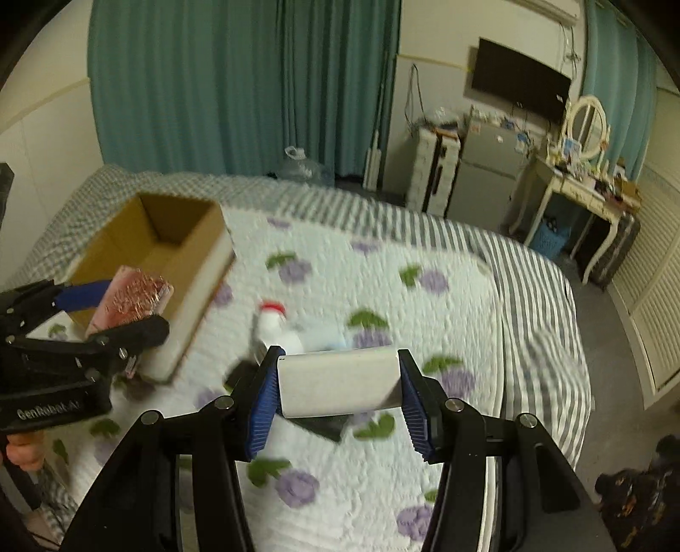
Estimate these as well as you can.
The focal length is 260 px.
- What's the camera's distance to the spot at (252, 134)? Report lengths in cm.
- 160.5 centimeters
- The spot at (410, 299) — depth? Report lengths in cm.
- 33.5 centimeters
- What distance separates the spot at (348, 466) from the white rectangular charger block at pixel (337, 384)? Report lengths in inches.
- 7.0 inches
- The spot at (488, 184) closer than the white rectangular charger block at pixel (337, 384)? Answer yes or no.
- No
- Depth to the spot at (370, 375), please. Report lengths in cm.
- 10.1 centimeters
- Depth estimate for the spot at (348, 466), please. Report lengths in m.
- 0.213 meters
